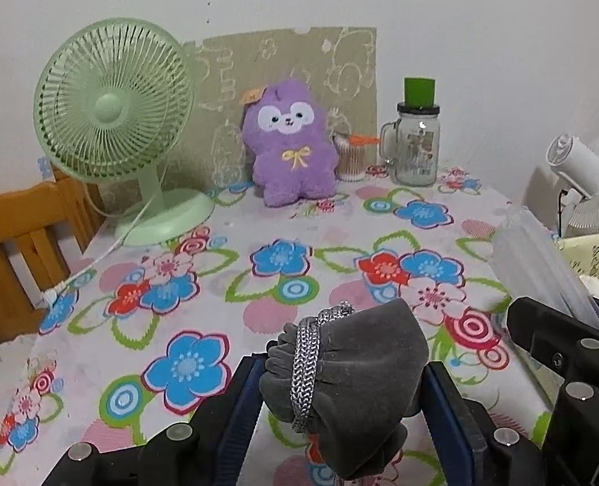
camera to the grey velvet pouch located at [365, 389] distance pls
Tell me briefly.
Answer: Looks like 9.8 centimeters.
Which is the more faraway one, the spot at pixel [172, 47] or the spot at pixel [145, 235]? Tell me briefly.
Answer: I think the spot at pixel [145, 235].
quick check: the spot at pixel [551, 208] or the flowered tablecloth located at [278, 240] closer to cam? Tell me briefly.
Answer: The flowered tablecloth located at [278, 240] is the nearer one.
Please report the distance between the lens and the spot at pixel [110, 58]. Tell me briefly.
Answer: 33.5 centimeters.
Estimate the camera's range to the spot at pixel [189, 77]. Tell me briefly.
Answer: Estimated at 39.5 centimeters.
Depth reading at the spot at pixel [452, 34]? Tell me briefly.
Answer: Depth: 57.8 centimeters.
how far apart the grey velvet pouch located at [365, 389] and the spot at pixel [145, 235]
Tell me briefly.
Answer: Straight line: 47.2 centimeters.
